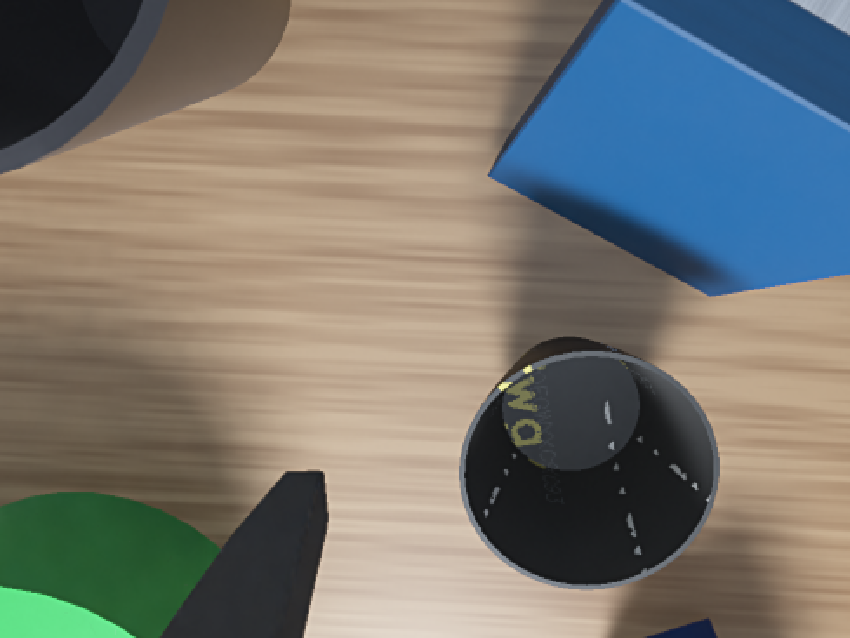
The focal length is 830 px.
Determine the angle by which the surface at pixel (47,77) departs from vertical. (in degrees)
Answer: around 6 degrees
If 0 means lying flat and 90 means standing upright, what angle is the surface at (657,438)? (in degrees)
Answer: around 77 degrees
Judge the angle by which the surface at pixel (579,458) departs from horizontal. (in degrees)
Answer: around 0 degrees
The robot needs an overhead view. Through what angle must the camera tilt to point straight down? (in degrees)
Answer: around 15 degrees
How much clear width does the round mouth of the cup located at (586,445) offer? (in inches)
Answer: around 2.1 inches
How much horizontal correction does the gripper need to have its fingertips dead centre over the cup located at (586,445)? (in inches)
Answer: around 0.4 inches
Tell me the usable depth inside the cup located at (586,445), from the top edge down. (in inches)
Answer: around 1.6 inches
